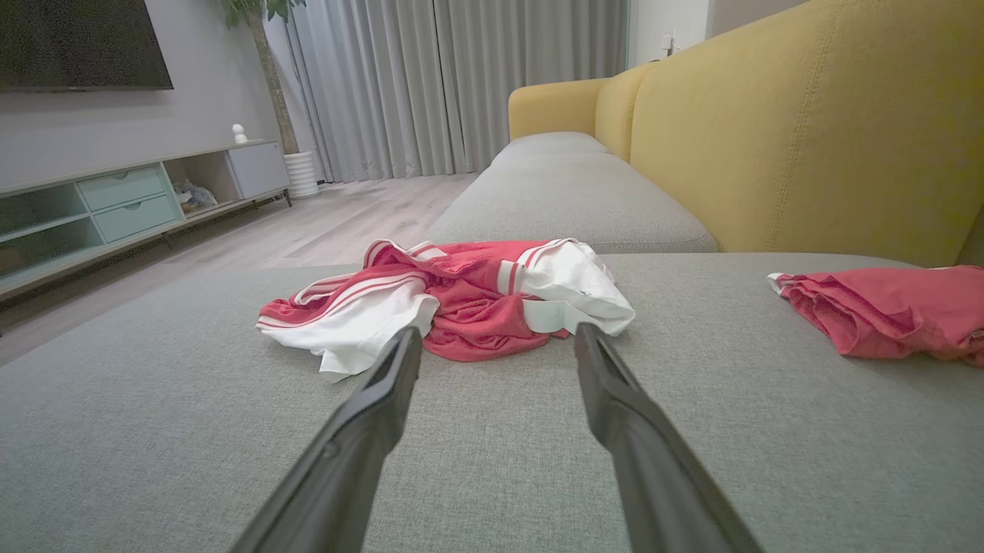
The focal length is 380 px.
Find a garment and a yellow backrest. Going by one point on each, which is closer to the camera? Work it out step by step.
Garment: at (490, 294), depth ≈ 29.1 cm
Yellow backrest: at (808, 120), depth ≈ 48.5 cm
Depths: 29.1 < 48.5
Answer: garment
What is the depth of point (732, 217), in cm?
63.8
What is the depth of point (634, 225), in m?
0.659
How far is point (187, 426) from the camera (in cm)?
26.1
